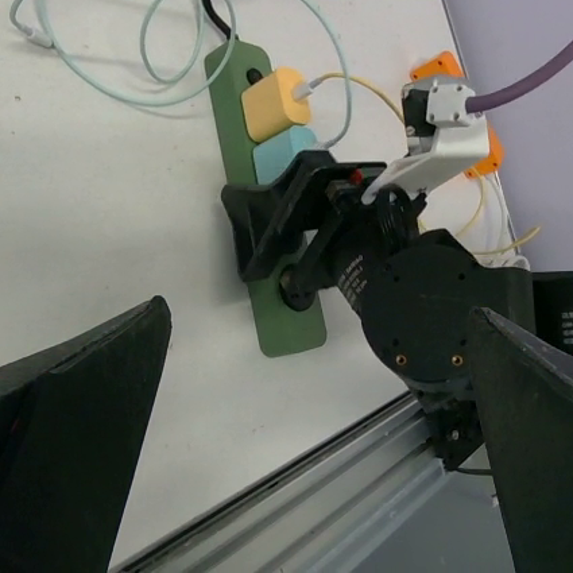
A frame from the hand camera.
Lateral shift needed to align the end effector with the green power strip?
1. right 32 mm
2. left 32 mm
2.
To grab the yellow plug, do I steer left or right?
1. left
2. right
1.
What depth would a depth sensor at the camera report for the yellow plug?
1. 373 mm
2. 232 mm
1.
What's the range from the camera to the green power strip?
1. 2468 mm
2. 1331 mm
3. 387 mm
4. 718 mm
3.
